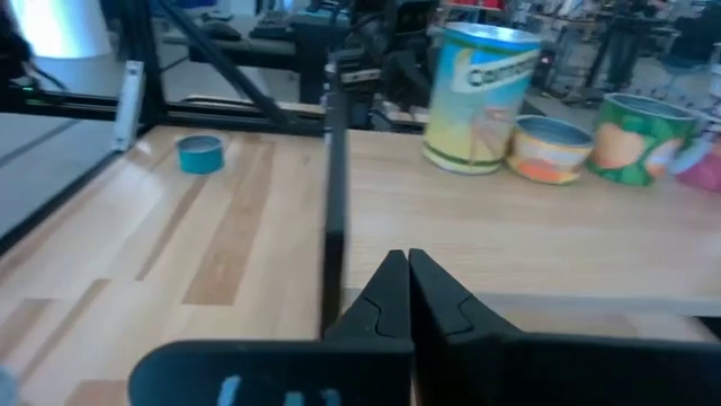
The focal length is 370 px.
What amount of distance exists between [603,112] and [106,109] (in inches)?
26.82

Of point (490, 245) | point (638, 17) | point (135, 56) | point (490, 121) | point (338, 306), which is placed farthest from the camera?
point (638, 17)

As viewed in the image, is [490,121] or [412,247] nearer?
[412,247]

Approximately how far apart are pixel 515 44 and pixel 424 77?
0.507 ft

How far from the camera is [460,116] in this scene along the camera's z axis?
0.280 metres

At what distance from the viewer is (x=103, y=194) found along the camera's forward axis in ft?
1.528

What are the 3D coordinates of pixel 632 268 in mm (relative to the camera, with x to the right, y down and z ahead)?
(164, 38, 219)

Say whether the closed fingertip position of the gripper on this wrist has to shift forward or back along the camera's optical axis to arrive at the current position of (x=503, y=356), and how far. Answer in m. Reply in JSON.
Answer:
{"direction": "back", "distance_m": 0.066}

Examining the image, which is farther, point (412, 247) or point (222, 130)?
point (222, 130)

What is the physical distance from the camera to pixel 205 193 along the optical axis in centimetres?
49.0

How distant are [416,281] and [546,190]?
0.251 m

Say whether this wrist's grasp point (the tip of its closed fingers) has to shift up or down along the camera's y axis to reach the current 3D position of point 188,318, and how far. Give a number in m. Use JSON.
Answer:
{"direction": "down", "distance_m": 0.081}

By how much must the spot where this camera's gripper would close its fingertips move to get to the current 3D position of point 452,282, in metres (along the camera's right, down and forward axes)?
(0.009, -0.002, -0.029)

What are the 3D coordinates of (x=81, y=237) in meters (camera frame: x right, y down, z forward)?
(-0.311, 0.034, 0.396)

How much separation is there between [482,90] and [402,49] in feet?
0.577

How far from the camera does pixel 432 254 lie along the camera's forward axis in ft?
0.692

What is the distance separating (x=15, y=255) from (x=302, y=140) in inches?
16.45

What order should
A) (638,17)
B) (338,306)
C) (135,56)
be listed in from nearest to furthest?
(338,306)
(135,56)
(638,17)

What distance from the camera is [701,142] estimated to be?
321 millimetres

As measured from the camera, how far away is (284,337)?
1.021 feet

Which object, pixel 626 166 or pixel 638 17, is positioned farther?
pixel 638 17

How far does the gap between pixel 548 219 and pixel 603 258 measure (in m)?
0.044

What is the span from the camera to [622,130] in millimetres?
306

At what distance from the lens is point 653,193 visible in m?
0.307

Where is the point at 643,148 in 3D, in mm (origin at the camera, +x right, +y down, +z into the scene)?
(235, -49, 301)

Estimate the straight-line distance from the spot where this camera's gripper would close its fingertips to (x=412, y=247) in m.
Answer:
0.106

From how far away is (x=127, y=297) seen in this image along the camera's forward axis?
1.106ft
